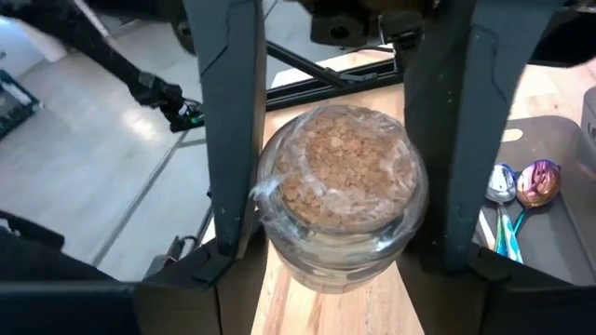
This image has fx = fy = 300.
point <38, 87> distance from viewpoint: 201.2 inches
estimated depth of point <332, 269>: 2.8 inches
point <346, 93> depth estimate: 25.6 inches
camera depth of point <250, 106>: 2.5 inches
